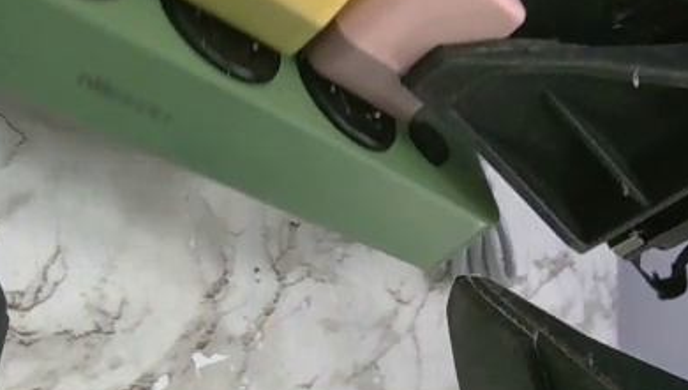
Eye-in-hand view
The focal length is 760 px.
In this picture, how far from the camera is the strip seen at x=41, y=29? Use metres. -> 0.152 m
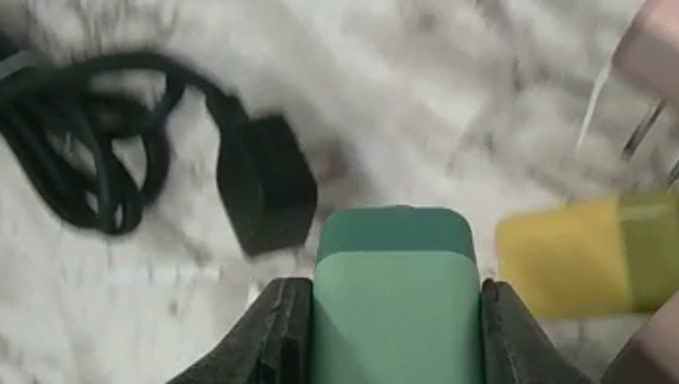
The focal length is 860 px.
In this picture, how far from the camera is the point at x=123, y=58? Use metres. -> 0.305 m
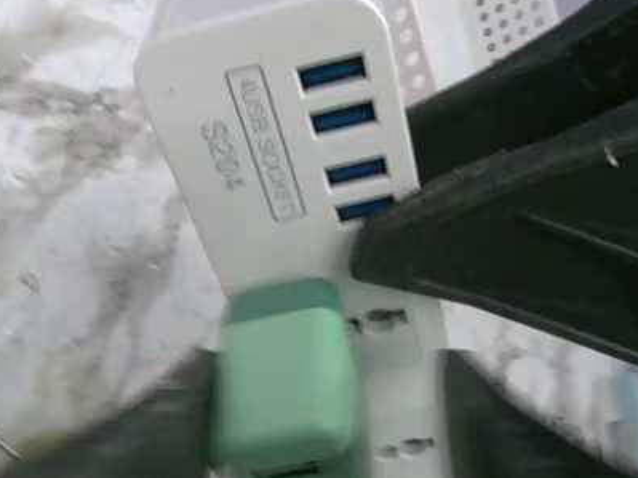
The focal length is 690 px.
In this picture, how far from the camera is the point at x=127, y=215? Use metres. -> 0.332 m
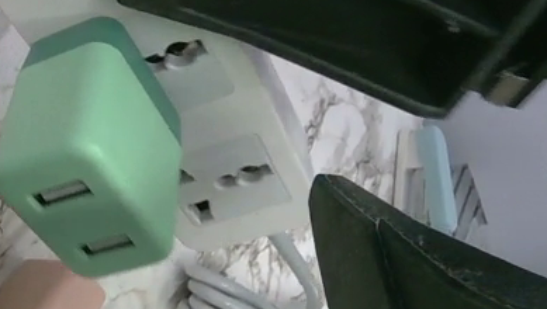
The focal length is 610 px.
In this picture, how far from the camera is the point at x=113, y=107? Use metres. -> 0.120 m
